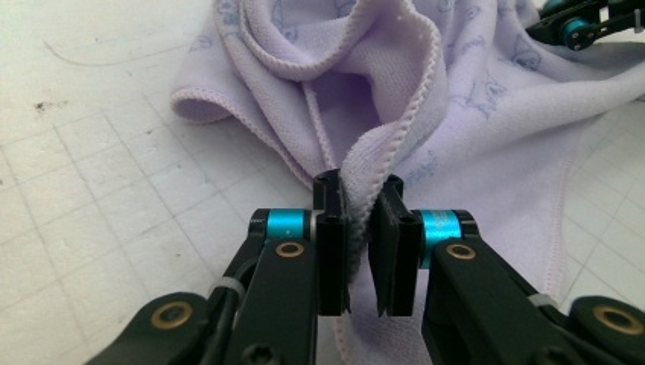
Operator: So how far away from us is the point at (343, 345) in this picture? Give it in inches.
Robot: 3.4
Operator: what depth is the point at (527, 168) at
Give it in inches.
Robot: 6.3
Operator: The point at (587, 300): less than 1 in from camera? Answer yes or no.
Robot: no
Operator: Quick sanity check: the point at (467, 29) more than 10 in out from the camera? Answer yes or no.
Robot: no
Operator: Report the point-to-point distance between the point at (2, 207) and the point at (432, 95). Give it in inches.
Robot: 6.2
